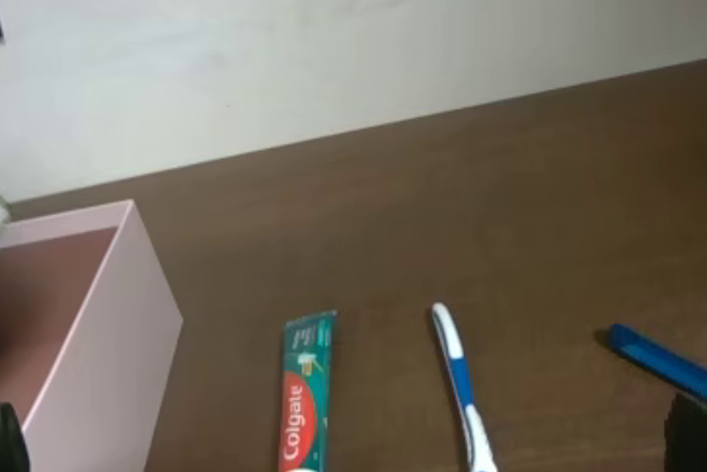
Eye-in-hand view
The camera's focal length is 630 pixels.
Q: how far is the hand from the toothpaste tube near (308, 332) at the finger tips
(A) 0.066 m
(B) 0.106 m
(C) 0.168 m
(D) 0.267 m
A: (D)
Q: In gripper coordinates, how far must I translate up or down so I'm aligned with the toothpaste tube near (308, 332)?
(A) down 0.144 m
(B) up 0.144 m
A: (A)
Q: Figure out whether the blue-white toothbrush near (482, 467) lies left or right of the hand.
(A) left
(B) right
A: (B)
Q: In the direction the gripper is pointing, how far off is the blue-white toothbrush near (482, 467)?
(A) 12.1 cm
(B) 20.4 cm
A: (A)
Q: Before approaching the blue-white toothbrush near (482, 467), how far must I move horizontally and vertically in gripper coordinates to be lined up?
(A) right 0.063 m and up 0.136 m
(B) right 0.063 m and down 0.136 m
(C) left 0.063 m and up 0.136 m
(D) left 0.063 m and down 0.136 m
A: (B)
